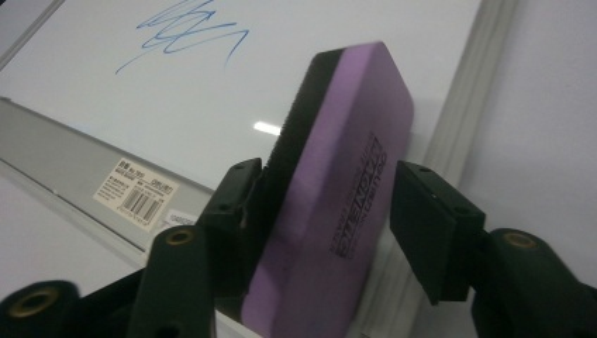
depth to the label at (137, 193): 183 millimetres
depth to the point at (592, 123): 140 millimetres
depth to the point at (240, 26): 234 millimetres
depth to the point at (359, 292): 131 millimetres
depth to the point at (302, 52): 205 millimetres
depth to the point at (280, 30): 219 millimetres
